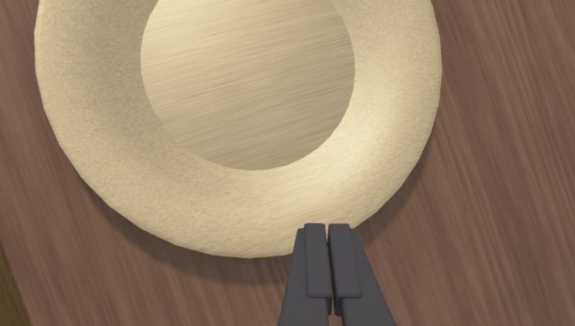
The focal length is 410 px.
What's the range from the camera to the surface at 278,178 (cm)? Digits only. 24.6
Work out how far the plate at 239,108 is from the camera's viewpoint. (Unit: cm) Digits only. 24.7
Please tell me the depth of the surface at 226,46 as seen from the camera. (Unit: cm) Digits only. 24.7
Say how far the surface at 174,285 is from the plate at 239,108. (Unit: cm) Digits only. 11.0
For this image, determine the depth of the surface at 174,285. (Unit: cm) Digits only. 23.8
